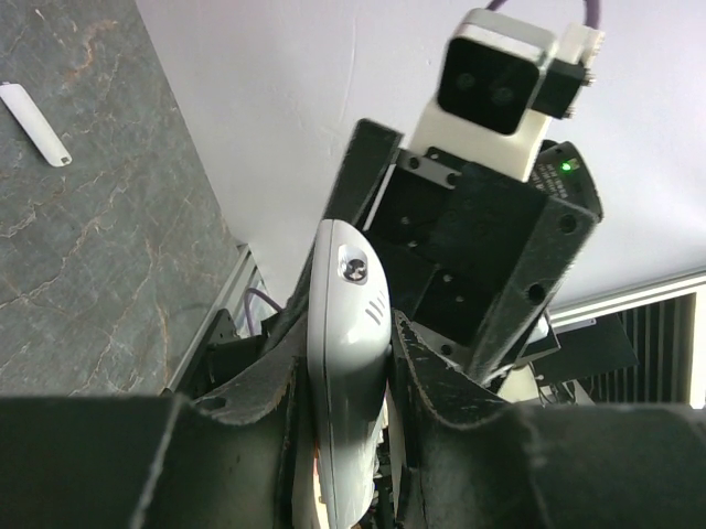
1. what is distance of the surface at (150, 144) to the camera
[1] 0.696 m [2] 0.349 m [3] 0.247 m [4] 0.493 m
4
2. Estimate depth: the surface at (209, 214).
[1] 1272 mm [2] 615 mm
2
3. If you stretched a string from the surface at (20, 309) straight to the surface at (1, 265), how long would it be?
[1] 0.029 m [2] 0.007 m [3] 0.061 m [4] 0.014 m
1
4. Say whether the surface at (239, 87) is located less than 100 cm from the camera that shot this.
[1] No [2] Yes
2
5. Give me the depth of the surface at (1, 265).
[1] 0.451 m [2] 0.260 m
2
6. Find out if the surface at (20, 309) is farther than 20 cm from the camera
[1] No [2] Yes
2
